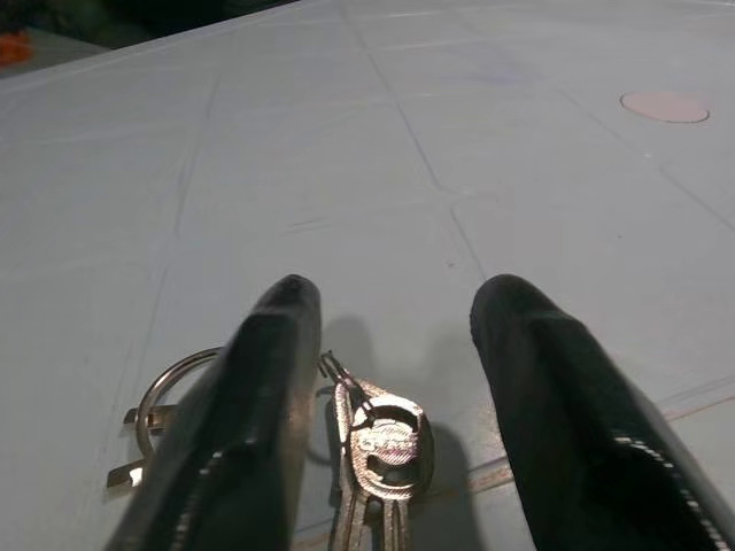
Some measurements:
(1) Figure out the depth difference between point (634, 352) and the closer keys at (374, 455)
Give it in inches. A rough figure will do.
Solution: Approx. 1 inch
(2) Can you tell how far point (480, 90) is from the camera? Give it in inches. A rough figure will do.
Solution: Approx. 12 inches
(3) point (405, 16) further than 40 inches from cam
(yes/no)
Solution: No
